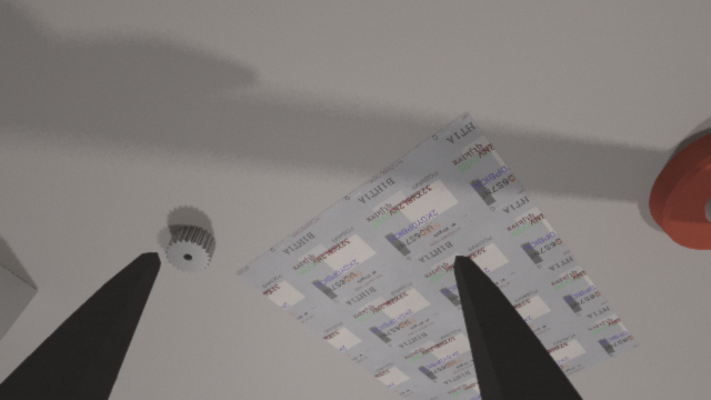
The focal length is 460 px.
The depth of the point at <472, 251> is 34.5 cm.
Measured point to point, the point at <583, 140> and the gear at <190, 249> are 27.3 cm apart.
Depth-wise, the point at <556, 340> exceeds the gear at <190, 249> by 8.9 cm.
